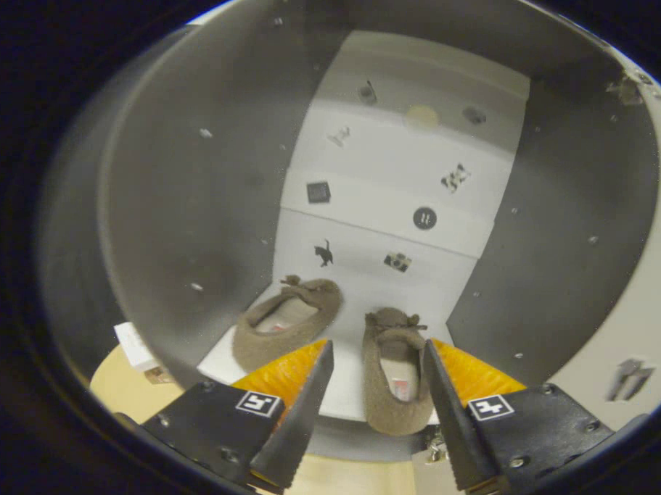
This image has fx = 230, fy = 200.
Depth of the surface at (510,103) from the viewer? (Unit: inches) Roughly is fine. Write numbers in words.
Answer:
Nine inches
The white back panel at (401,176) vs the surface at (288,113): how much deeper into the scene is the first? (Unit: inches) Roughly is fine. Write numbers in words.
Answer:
Two inches
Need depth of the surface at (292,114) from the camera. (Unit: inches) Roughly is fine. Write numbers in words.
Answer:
Eleven inches
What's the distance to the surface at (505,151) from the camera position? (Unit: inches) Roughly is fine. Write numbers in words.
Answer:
Ten inches
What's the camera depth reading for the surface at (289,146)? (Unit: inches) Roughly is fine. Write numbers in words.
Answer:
Thirteen inches
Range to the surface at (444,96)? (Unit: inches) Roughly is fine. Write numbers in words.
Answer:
Ten inches
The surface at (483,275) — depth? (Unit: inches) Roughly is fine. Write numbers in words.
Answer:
Twelve inches
